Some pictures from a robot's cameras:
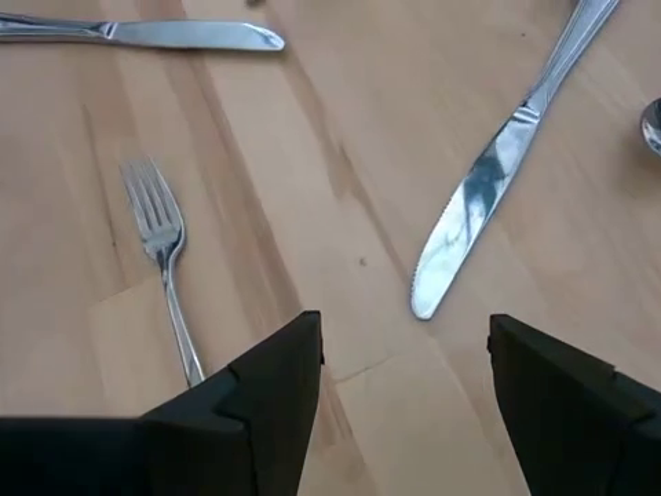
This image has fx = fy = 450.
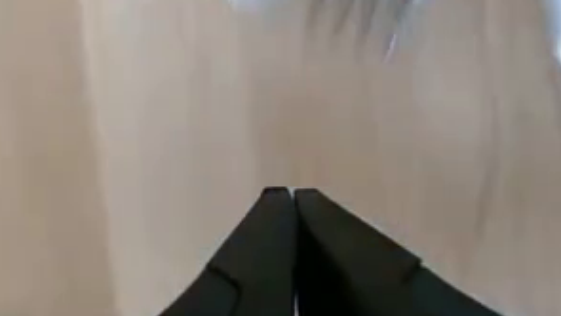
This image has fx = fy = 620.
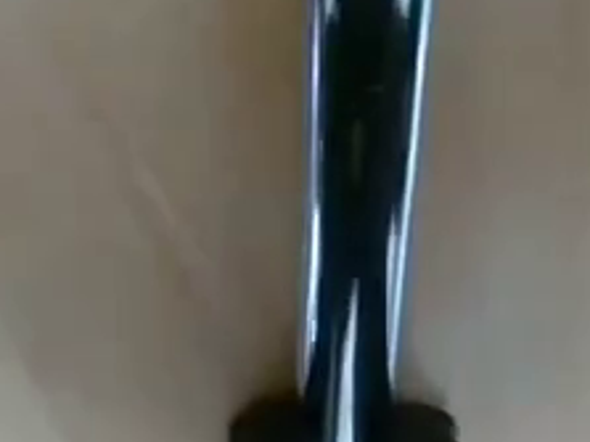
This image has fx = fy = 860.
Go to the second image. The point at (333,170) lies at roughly 0.181 m from the camera.
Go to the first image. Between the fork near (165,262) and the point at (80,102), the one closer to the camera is the fork near (165,262).
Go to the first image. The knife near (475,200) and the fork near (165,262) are 0.143 m apart.
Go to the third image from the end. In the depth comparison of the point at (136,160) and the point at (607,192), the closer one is the point at (607,192).
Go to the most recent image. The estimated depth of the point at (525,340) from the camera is 0.103 m.
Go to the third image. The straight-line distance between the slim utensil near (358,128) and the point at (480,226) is 0.019 m.
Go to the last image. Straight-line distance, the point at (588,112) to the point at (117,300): 0.055 m.
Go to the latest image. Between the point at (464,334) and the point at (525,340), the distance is 0.008 m.
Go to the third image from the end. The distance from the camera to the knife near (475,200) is 0.193 m.
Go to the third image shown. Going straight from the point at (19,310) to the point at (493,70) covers 0.057 m.
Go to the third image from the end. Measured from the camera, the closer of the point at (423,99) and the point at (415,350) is the point at (415,350).
